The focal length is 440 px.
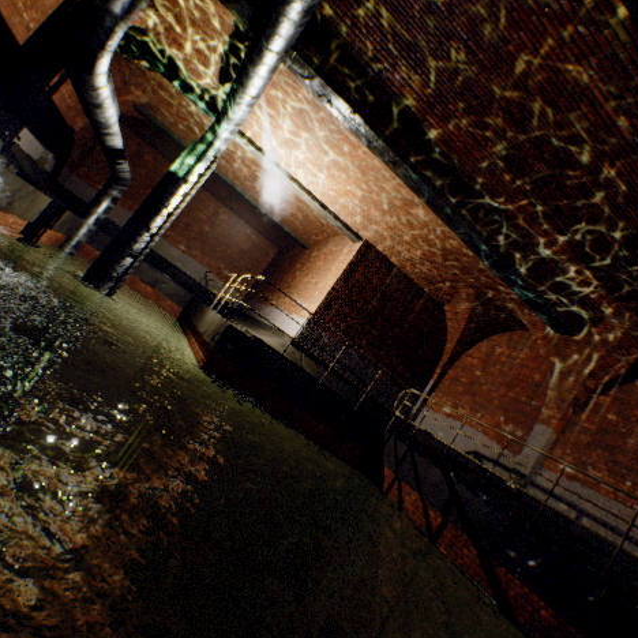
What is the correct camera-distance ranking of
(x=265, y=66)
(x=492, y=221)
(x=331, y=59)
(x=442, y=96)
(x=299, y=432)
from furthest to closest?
(x=299, y=432) → (x=492, y=221) → (x=265, y=66) → (x=331, y=59) → (x=442, y=96)

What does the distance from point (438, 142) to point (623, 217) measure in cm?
314

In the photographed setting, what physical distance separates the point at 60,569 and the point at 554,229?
34.4 feet

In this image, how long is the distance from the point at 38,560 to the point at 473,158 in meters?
10.0

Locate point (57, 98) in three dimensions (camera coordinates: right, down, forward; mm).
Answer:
(-7655, -6483, 12687)

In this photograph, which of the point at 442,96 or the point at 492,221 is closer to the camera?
the point at 442,96

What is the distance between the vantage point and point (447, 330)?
14706 millimetres

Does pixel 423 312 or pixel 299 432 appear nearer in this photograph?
pixel 299 432

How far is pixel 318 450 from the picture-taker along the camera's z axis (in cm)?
1108

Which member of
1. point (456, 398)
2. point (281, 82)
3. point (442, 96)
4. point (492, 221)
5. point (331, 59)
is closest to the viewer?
point (442, 96)

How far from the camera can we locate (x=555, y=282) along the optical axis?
9.07 meters

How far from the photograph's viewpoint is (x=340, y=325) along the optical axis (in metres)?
13.4

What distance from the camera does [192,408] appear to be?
9.87 metres

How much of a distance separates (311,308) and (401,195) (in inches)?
185

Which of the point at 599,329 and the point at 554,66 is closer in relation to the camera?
the point at 554,66

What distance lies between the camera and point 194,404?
9862 millimetres

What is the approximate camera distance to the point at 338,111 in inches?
309

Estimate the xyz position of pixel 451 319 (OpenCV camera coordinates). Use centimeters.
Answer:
(442, 0, 1440)

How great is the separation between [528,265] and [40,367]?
1145cm

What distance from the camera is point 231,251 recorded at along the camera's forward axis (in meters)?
21.8

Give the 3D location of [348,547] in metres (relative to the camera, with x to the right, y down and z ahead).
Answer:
(0.69, 5.25, 10.27)

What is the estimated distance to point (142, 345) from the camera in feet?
61.5

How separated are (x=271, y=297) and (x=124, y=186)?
22.0 ft
